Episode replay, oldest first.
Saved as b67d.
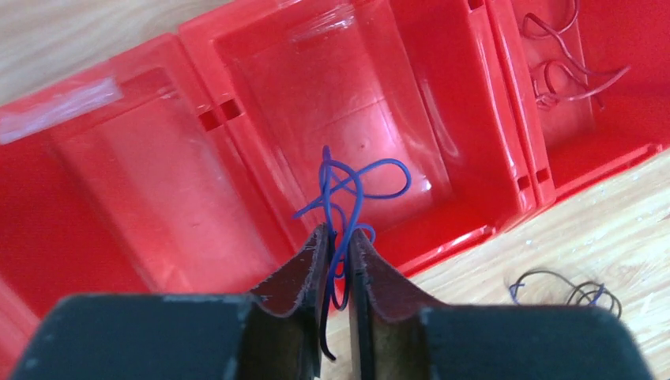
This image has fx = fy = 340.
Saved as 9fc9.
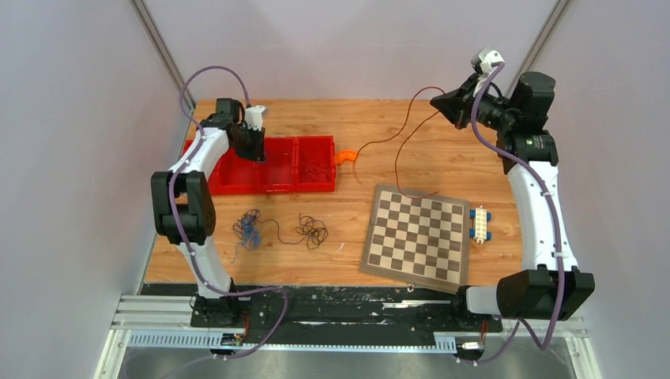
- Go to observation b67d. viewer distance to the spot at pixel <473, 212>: 0.223 m.
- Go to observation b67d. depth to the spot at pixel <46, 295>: 0.156 m.
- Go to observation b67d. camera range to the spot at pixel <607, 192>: 0.279 m.
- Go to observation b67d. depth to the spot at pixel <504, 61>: 0.151 m.
